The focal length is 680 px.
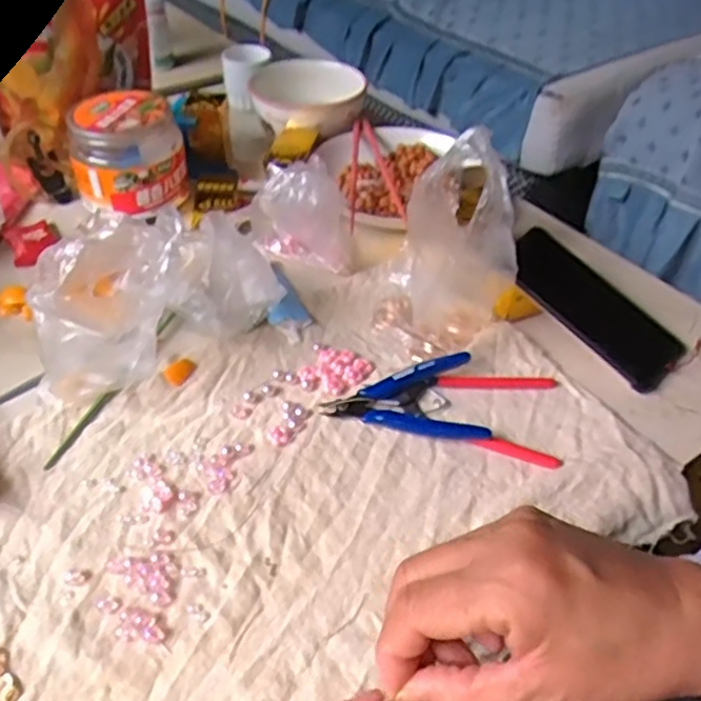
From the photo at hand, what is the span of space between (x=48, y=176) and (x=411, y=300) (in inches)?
16.48

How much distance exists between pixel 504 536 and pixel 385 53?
128.8 cm

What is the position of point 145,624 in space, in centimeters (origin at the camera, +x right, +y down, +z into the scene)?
(-11.7, 15.7, 39.2)

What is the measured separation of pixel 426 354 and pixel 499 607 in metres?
0.313

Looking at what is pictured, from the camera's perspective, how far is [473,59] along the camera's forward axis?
1.248 metres

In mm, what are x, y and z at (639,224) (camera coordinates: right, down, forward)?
(542, -236, 1283)

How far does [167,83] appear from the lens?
954mm

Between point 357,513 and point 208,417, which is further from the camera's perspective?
point 208,417

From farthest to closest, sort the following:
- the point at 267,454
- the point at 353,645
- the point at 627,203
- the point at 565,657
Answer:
the point at 627,203 → the point at 267,454 → the point at 353,645 → the point at 565,657

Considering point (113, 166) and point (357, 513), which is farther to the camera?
point (113, 166)

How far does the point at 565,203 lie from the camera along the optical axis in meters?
1.293

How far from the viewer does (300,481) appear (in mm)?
468

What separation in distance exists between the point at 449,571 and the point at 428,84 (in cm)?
116.1

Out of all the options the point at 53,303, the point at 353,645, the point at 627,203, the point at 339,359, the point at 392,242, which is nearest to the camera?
the point at 353,645

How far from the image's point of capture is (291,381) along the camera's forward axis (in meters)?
0.533

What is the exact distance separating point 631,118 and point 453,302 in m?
0.834

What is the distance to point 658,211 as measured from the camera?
1241 mm

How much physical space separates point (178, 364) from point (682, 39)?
4.455 feet

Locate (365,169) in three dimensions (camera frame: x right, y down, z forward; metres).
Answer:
(0.017, -0.203, 0.769)

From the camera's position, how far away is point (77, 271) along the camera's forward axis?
17.44 inches

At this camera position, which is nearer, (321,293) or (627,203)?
(321,293)

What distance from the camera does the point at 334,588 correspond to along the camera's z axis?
0.412 meters

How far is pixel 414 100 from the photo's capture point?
4.250 feet
